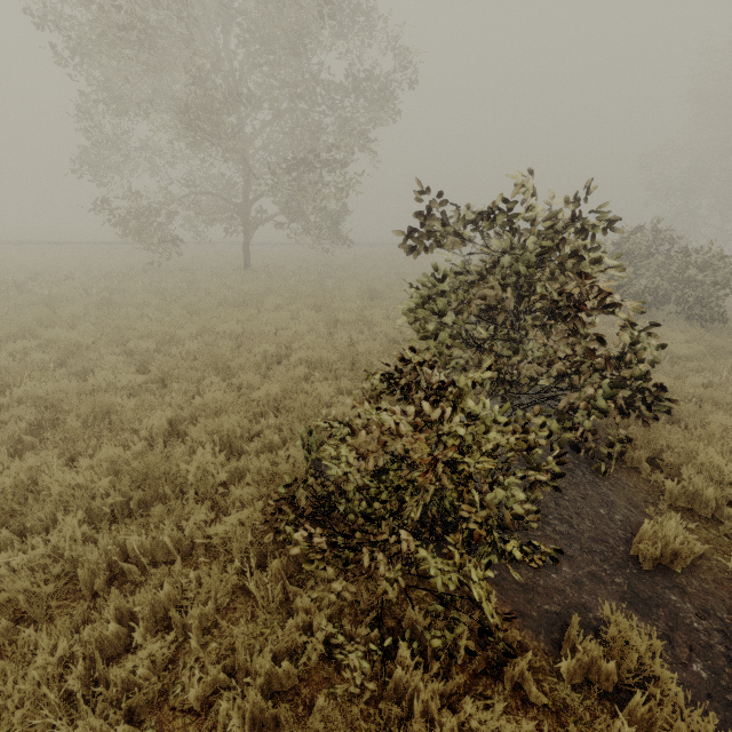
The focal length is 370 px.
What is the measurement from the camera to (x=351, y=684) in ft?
7.50

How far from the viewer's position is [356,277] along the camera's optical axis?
67.4 ft

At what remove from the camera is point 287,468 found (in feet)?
13.3

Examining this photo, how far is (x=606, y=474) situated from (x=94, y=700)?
5783 millimetres

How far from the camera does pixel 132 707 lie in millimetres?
2434

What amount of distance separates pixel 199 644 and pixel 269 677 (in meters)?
0.73

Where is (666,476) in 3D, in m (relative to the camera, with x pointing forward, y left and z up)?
(5.26, -4.32, -1.59)

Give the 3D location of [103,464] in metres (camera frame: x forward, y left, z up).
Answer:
(4.12, 2.95, -1.11)

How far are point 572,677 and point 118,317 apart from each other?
10.9 metres

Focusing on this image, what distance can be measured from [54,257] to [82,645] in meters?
26.0

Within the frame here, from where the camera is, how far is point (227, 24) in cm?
1420

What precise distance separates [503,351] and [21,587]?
217 inches

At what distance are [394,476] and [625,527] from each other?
3.73 meters

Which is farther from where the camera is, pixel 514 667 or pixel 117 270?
pixel 117 270

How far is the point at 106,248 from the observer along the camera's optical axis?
2683cm

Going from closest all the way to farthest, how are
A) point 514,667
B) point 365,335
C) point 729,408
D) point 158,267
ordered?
point 514,667 < point 729,408 < point 365,335 < point 158,267

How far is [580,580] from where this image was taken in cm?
367

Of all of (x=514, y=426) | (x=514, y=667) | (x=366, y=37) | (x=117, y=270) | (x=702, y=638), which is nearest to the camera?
(x=514, y=426)

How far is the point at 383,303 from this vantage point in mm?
13773

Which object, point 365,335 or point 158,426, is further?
point 365,335

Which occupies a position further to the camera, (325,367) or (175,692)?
(325,367)

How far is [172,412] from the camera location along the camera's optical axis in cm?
559

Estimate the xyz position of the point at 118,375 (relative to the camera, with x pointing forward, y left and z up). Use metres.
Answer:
(6.59, 4.46, -0.18)
